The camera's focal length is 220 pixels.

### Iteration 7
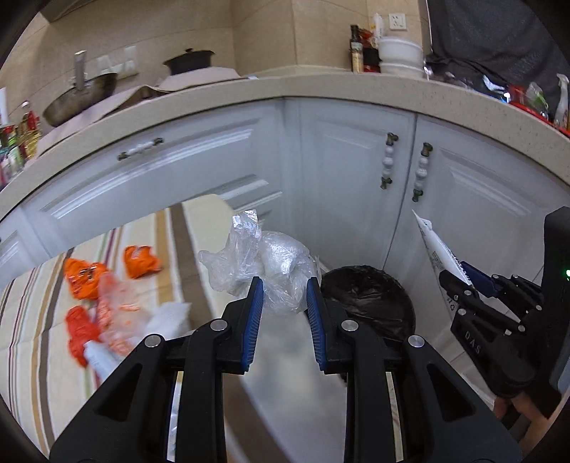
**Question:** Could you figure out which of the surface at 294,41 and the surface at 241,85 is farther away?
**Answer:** The surface at 294,41

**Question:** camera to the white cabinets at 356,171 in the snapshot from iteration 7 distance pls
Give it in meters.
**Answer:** 0.493 m

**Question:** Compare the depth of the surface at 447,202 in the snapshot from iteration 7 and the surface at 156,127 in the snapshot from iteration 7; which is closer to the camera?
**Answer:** The surface at 447,202 in the snapshot from iteration 7


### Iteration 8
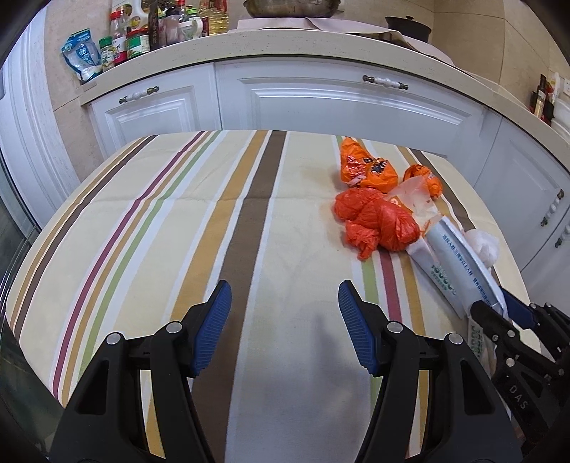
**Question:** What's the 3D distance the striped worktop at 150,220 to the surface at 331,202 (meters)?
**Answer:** 0.221 m

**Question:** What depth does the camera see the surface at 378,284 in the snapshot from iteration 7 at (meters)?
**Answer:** 0.524 m


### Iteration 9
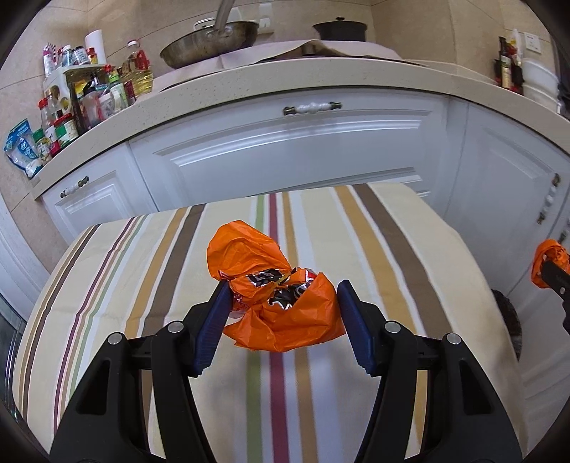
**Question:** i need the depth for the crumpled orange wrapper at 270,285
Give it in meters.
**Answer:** 0.112 m

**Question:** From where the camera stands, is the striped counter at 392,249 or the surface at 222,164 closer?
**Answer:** The striped counter at 392,249

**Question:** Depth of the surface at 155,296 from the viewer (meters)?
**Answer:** 0.229 m

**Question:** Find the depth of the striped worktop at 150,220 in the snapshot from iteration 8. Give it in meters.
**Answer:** 0.231 m

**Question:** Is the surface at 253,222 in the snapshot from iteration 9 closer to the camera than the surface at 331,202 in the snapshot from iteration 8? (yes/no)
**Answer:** No

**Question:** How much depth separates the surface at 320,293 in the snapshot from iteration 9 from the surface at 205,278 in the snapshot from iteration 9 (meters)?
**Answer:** 0.142 m

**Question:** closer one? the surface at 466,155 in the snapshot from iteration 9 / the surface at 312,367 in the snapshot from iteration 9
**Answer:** The surface at 312,367 in the snapshot from iteration 9

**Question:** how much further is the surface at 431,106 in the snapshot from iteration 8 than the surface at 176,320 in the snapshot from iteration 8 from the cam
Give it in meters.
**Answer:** 0.279 m

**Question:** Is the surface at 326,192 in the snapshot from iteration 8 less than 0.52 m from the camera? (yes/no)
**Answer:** Yes

